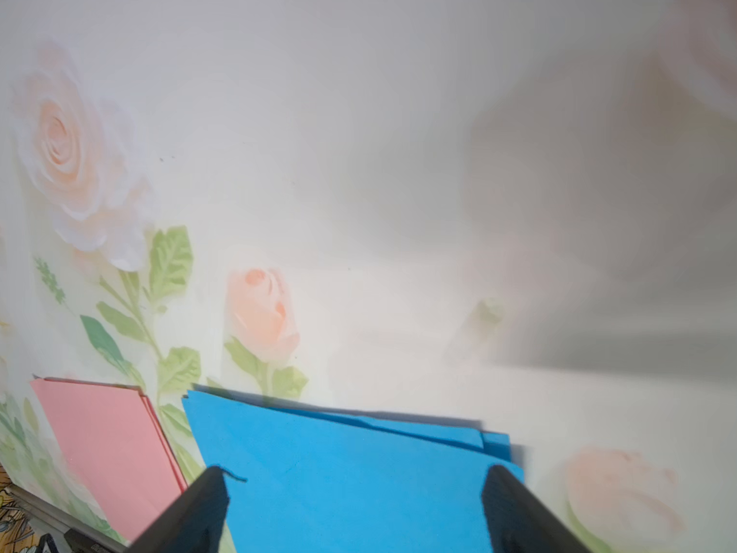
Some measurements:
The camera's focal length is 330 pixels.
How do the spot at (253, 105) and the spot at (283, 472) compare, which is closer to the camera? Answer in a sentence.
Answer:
The spot at (253, 105) is nearer.
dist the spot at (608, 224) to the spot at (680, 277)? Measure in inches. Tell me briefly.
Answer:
About 0.9 inches.
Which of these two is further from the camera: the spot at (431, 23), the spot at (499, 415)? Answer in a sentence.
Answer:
The spot at (499, 415) is further.
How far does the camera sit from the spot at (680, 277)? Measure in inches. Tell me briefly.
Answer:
Maybe 3.6 inches.
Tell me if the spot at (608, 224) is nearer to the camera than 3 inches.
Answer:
no
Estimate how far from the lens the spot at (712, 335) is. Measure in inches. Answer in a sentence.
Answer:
It's roughly 3.6 inches from the lens.
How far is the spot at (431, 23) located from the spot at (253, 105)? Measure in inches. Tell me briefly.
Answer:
Estimated: 2.7 inches.
